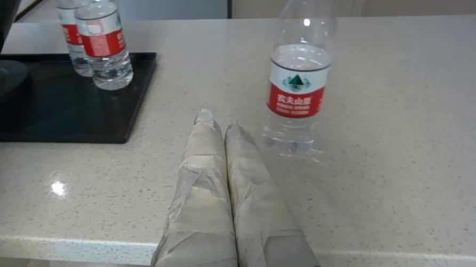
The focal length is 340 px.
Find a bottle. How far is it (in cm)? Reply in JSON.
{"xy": [302, 56], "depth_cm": 33.0}
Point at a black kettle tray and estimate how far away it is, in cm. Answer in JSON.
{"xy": [64, 111], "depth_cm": 50.8}
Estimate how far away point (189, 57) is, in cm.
61.6
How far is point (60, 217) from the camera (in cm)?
36.4
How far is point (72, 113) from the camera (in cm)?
50.0
